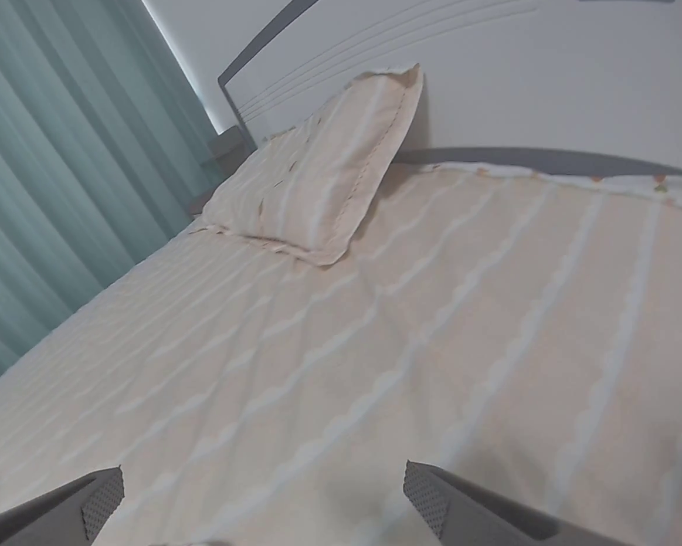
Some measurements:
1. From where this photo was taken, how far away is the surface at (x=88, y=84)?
953 millimetres.
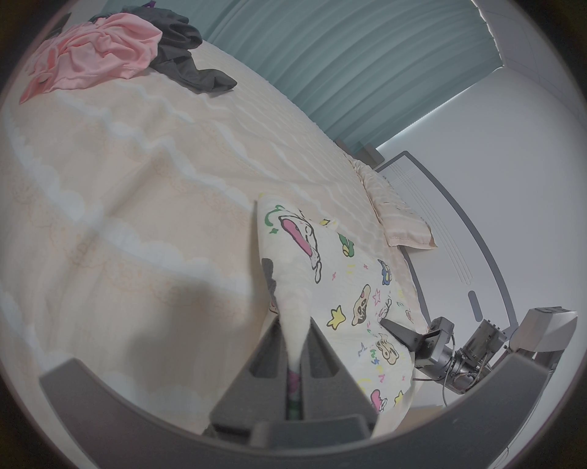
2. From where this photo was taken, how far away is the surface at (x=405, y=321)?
204 millimetres.
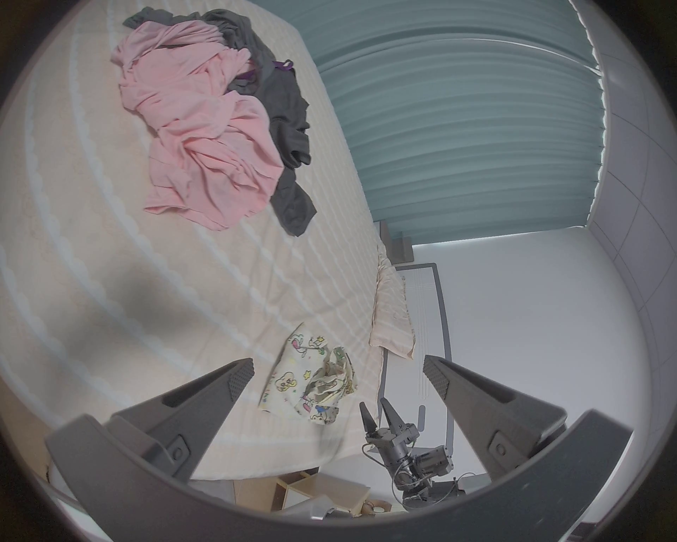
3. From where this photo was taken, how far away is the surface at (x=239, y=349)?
254 millimetres.
